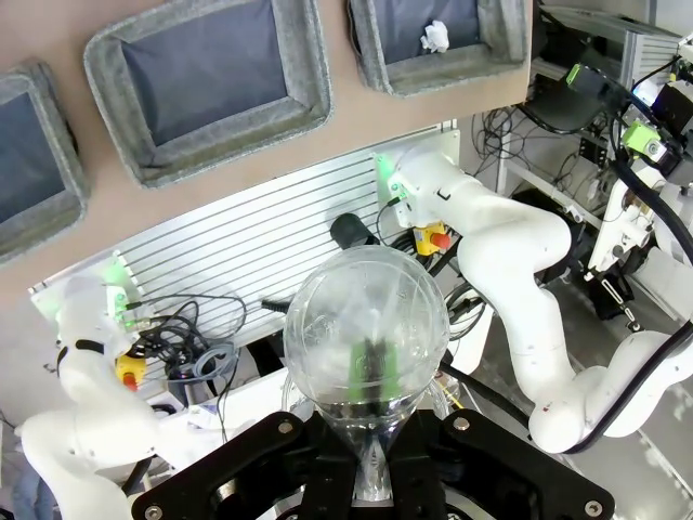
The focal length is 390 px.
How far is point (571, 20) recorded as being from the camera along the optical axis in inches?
53.43

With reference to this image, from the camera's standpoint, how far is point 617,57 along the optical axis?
118.9 centimetres

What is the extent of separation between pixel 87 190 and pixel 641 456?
303.3 cm

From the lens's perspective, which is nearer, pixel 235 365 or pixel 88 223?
pixel 88 223

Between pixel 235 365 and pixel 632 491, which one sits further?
pixel 632 491

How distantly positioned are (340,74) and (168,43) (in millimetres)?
261

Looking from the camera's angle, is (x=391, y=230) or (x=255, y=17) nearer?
(x=255, y=17)

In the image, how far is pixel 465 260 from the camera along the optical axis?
66.2cm

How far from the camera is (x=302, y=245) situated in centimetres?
90.3

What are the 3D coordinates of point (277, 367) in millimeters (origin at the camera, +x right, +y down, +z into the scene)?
(-199, 275, 1031)

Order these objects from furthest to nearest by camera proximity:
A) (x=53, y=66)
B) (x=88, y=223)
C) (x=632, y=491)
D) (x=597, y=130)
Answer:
(x=632, y=491), (x=597, y=130), (x=88, y=223), (x=53, y=66)

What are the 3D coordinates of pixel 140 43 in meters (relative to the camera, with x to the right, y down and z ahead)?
(-0.268, -0.282, 0.393)

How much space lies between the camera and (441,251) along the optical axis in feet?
3.366

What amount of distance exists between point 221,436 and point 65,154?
3.005 ft

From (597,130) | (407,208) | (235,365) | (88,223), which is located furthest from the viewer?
(597,130)

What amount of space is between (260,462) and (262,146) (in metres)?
0.467

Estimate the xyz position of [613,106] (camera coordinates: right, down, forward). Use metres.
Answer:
(0.263, -0.160, 0.311)

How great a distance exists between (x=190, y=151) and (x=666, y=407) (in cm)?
317.5

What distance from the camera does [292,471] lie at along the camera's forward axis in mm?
97

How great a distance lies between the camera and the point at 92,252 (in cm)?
53.6

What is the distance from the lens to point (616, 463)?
75.93 inches

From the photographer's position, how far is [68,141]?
390 millimetres

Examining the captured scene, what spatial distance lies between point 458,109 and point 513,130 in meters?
1.622
